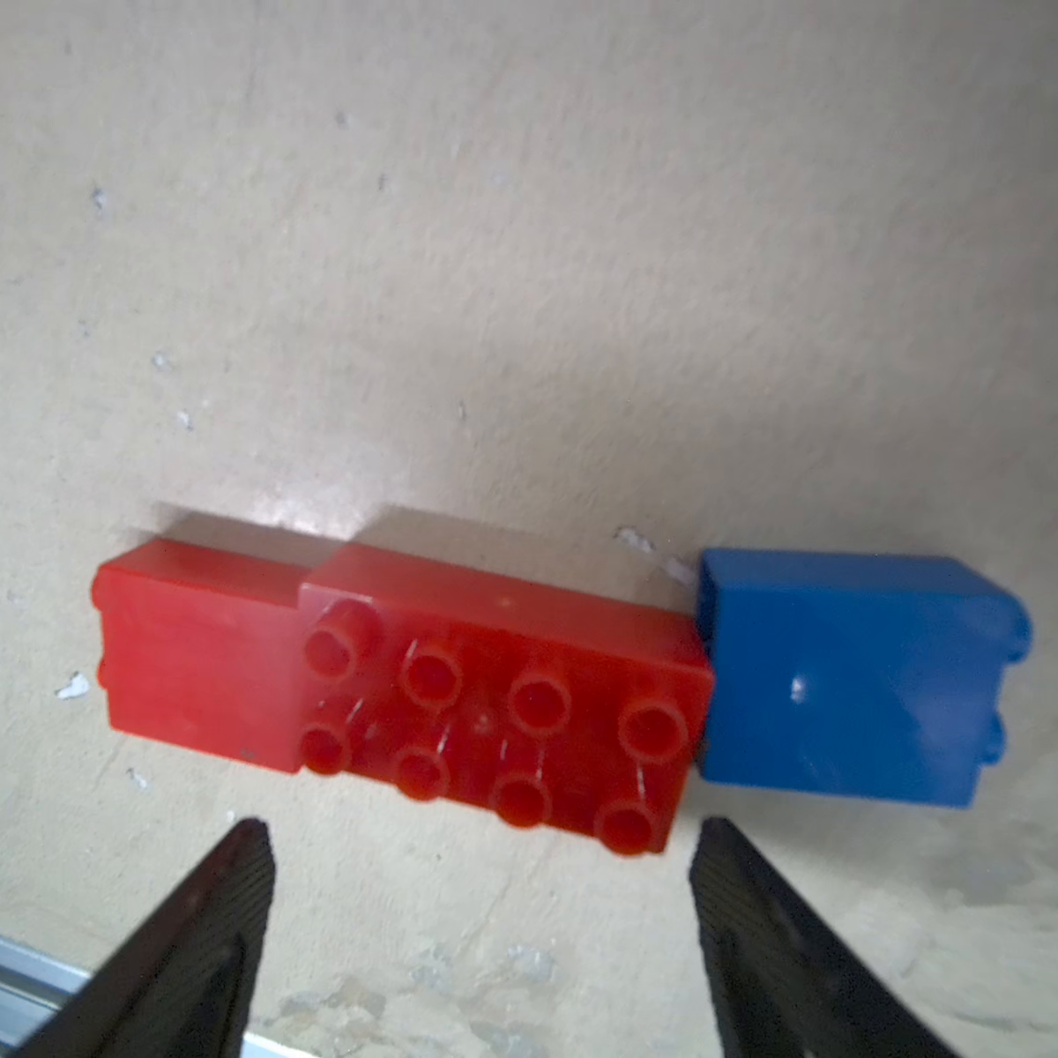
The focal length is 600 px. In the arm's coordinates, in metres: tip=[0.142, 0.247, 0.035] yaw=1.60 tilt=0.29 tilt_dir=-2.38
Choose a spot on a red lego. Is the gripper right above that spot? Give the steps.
Red lego: pixel (495, 692)
Where the gripper would land: (500, 760)
Offset right in the picture: about 0.002 m
Offset up in the picture: about 0.025 m
Picture right, in the arm's axes = (cos(yaw), sin(yaw)) = (cos(1.60), sin(1.60)) = (-0.029, 1.000)
Picture up, in the arm's axes = (-sin(yaw), cos(yaw)) = (-1.000, -0.029)
Move = offset right * picture right + offset up * picture up = 0.002 * (-0.029, 1.000) + 0.025 * (-1.000, -0.029) = (-0.025, 0.001) m
Goal = tip + move = (0.142, 0.247) + (-0.025, 0.001) = (0.117, 0.248) m
Length of the move = sqrt((-0.025)^2 + 0.001^2) = 0.025 m
Lined up (within 0.02 m)? 0.025 >= 0.02, so no
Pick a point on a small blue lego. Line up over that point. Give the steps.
Small blue lego: pixel (860, 648)
Where the gripper would land: (500, 760)
Offset right in the picture: about 0.053 m
Offset up in the picture: about 0.034 m
Picture right, in the arm's axes = (cos(yaw), sin(yaw)) = (cos(1.60), sin(1.60)) = (-0.029, 1.000)
Picture up, in the arm's axes = (-sin(yaw), cos(yaw)) = (-1.000, -0.029)
Move = offset right * picture right + offset up * picture up = 0.053 * (-0.029, 1.000) + 0.034 * (-1.000, -0.029) = (-0.036, 0.052) m
Goal = tip + move = (0.142, 0.247) + (-0.036, 0.052) = (0.106, 0.299) m
Length of the move = sqrt((-0.036)^2 + 0.052^2) = 0.063 m
Already lined up (within 0.02 m)? 0.063 >= 0.02, so no
